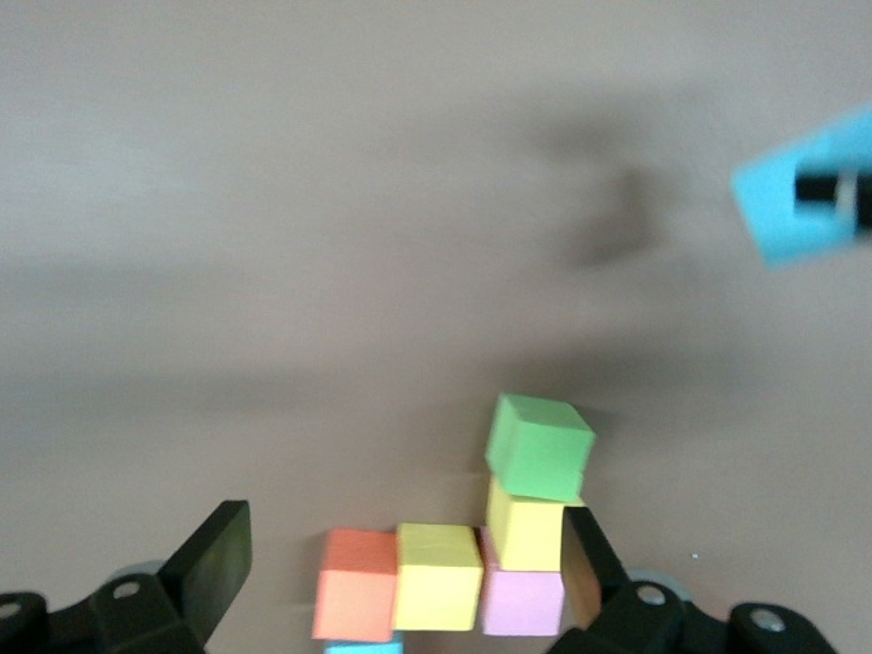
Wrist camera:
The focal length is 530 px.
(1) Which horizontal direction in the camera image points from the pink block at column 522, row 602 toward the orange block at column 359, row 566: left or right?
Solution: left
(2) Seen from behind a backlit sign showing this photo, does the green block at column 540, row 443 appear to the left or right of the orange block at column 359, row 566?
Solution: left
